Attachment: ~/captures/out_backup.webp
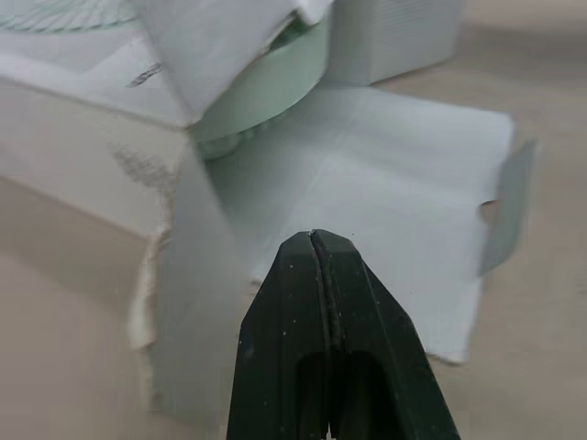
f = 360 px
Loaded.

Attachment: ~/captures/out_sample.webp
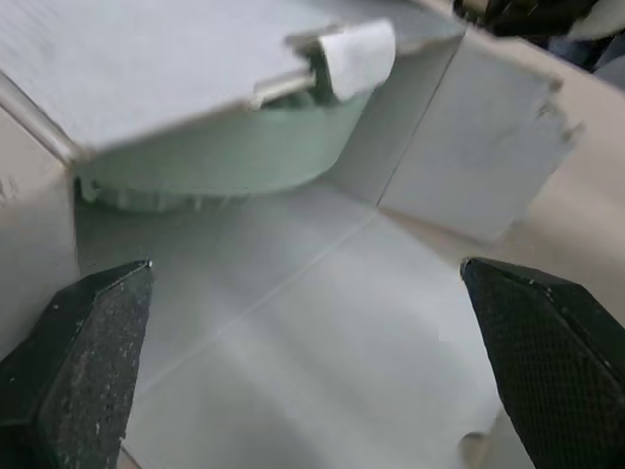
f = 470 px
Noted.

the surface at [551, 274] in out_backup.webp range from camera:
14.1 cm
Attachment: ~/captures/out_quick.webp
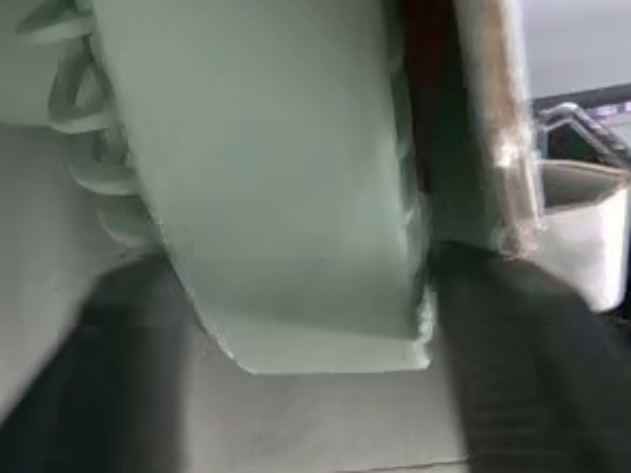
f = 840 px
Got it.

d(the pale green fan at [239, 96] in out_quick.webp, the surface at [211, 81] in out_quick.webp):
0.3 cm
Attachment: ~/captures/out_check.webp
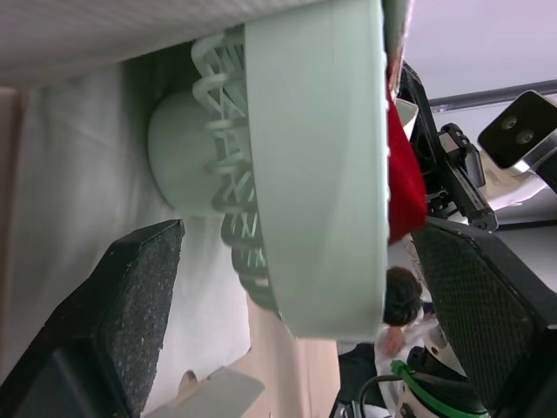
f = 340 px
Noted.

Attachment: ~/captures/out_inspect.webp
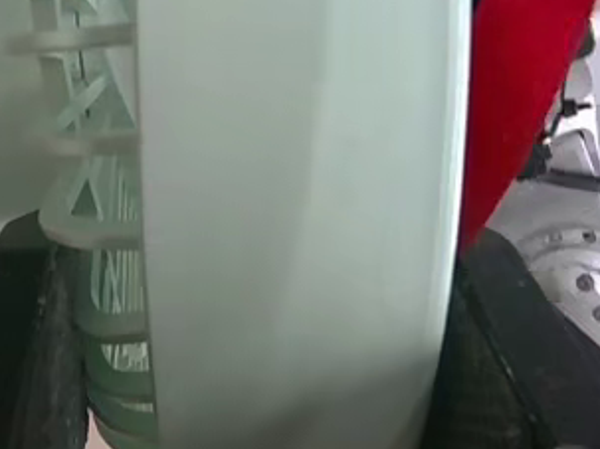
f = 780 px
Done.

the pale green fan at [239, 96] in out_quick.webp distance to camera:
7.6 cm
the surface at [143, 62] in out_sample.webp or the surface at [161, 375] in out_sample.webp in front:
the surface at [143, 62] in out_sample.webp
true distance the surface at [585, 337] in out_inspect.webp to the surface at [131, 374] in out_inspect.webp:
3.9 cm
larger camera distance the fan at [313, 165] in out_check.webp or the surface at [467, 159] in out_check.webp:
the surface at [467, 159] in out_check.webp
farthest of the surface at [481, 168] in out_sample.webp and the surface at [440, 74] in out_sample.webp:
the surface at [481, 168] in out_sample.webp
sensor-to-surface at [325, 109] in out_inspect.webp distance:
5.9 cm
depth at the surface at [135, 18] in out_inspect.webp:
5.7 cm
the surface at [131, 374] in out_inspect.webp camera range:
7.3 cm
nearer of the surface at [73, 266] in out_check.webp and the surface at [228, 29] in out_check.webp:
the surface at [228, 29] in out_check.webp
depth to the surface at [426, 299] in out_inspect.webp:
6.4 cm
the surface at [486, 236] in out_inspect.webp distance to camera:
7.8 cm
